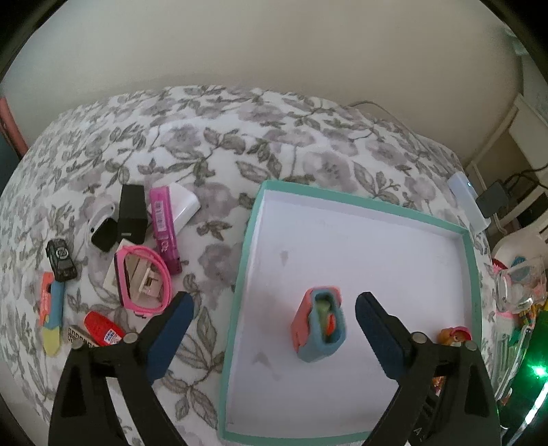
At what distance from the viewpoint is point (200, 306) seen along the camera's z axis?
176 mm

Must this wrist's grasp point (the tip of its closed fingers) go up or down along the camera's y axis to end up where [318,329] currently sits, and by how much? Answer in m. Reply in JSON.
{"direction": "down", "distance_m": 0.020}

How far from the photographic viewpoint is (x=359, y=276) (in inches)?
7.73

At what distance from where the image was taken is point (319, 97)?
372 millimetres

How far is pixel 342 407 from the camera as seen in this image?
139 mm

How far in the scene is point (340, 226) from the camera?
219mm

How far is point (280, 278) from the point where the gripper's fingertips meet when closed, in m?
0.061

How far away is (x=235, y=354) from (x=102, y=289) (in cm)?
15.8

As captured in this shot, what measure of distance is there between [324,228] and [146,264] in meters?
0.179

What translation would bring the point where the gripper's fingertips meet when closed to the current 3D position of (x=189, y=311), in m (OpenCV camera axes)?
(-0.045, 0.006, -0.029)

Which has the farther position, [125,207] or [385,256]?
[385,256]

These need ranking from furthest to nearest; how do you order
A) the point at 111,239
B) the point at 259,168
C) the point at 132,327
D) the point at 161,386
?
the point at 259,168, the point at 111,239, the point at 132,327, the point at 161,386

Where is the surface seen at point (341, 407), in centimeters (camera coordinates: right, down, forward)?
(6.4, 15.8, 13.9)

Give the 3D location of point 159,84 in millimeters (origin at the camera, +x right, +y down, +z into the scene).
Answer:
(-277, -368, 356)

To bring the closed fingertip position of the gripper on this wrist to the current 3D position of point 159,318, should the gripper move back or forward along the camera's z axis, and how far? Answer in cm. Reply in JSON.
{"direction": "back", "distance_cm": 5.2}

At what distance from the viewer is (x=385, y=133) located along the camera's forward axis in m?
0.320

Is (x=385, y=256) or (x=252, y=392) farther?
(x=385, y=256)

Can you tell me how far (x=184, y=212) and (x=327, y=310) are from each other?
157mm

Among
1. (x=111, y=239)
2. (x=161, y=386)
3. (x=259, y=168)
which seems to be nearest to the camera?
(x=161, y=386)

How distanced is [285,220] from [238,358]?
14.1 centimetres

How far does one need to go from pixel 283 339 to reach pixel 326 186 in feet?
0.586

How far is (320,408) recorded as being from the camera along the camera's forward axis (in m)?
0.139

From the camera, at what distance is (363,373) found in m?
0.154

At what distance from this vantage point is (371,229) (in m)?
0.221

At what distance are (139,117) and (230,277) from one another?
0.357 metres

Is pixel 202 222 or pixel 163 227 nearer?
pixel 163 227

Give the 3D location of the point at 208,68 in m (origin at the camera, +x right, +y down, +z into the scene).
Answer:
(-0.141, -0.365, 0.336)
